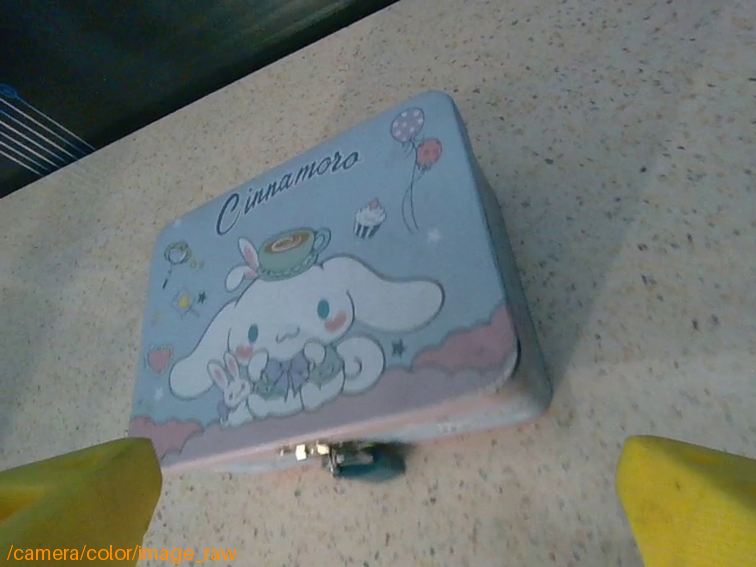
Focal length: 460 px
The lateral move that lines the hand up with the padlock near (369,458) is 6 mm left.
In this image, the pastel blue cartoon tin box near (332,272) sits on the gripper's left.
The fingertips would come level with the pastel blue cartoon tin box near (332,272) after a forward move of 96 mm.
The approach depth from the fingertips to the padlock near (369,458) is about 73 mm.
